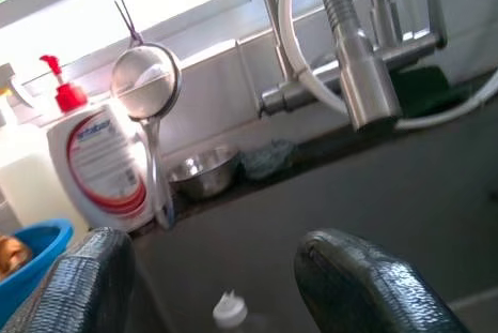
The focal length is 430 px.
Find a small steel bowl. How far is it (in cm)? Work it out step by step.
Position in the image: (203, 175)
Opposite edges: (172, 186), (239, 163)
Size in pixels = √((239 - 172)² + (186 - 163)²) = 71 px
Actual size ≈ 7.4 cm
Depth = focal length × actual size / size in pixels = 430 × 7.4 / 71 = 44.8 cm
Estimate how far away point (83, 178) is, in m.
0.432
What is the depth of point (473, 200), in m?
0.444
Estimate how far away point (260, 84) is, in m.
0.449
